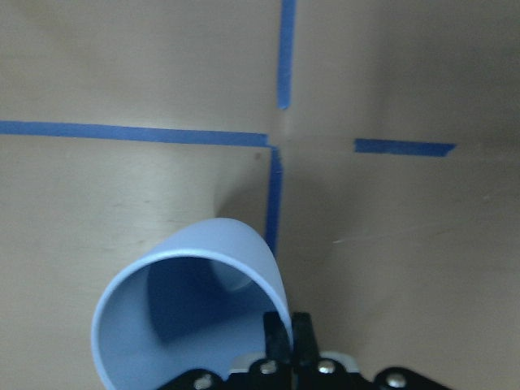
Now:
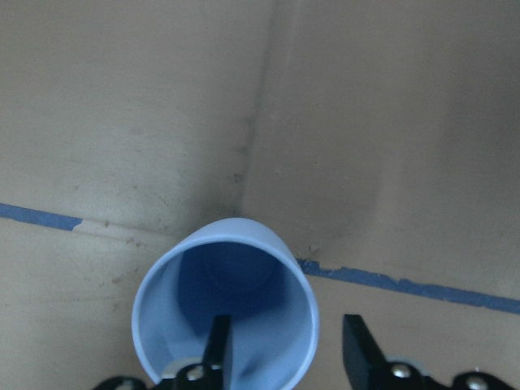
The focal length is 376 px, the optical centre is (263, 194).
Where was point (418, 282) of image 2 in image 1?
out of view
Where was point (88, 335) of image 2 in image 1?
[460, 254]
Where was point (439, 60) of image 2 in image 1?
out of view
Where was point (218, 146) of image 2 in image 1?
out of view
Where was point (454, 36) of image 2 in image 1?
out of view
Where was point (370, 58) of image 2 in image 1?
out of view
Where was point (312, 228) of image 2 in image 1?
out of view
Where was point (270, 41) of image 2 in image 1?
out of view
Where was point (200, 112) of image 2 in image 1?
out of view
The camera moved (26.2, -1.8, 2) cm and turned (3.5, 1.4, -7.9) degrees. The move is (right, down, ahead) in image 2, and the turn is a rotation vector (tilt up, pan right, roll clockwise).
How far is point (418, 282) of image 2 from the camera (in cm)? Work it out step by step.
Match in image 1: out of view, so can't triangulate
Estimated depth ≈ 26.2 cm
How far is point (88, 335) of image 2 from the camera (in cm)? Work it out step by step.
Match in image 1: (460, 254)
Lens distortion: small
Corrected for the turn = (460, 254) rotated by (-3.5, -1.4, 7.9) degrees = (439, 303)
Disparity in x = 439 - 88 = 351 px
Pixels from centre = 439 - 263 = 176 px
Depth = (focal length · move right - pixels from centre · move ahead) / disparity = (376 · 26.2 - 176 · 2) / 351 = (9851.2 - 352) / 351 = 9499.2 / 351 = 27.1 cm
